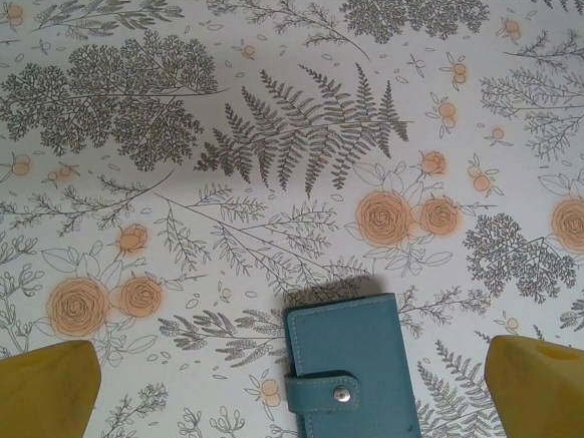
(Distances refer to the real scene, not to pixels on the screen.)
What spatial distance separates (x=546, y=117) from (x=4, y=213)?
40.3 cm

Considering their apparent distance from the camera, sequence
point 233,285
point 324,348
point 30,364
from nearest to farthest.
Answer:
1. point 30,364
2. point 324,348
3. point 233,285

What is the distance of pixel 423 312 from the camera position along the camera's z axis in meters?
0.273

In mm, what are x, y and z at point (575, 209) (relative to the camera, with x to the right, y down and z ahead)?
(213, -7, 294)

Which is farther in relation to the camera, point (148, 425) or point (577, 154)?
point (577, 154)

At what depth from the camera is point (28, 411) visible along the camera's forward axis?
7.0cm

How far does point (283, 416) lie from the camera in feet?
0.836

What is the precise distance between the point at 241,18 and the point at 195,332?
23.3cm

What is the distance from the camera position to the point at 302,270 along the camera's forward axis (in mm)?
271

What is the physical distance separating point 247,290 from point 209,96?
142 millimetres

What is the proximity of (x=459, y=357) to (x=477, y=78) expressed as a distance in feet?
0.689

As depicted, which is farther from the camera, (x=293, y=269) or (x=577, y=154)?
(x=577, y=154)

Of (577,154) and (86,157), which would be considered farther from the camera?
(577,154)

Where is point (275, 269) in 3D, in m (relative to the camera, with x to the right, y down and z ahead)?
(-0.011, 0.034, 0.269)

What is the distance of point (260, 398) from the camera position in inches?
10.05

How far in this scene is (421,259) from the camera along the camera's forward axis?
0.279 metres

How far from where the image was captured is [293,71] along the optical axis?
0.292m

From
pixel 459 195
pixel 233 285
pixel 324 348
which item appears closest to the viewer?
pixel 324 348

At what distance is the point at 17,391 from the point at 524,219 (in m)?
0.314

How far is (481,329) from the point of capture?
0.901ft

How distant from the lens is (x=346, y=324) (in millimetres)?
246

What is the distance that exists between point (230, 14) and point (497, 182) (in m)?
0.239

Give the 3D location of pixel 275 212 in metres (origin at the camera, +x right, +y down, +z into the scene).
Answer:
(-0.012, -0.004, 0.275)
